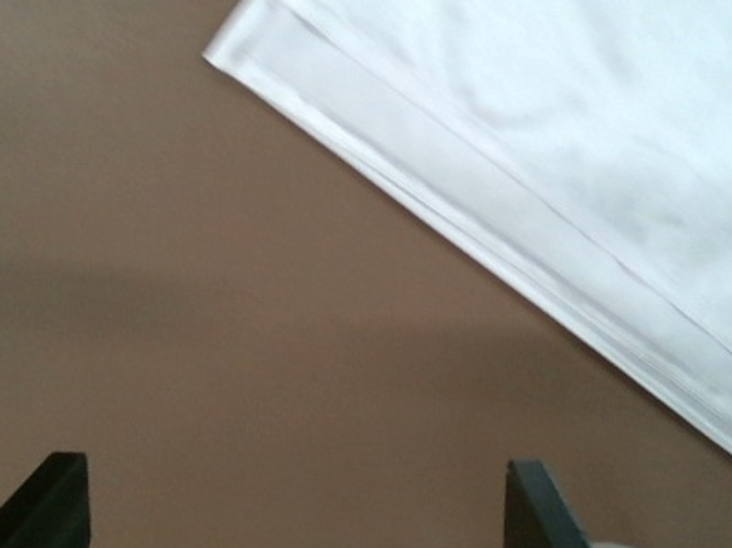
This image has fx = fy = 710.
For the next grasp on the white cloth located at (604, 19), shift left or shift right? right
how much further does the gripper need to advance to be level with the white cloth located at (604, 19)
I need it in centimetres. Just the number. 17.2
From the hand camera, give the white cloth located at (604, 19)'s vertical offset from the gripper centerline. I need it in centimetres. up: 14.1
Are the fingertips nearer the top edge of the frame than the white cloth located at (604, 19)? no
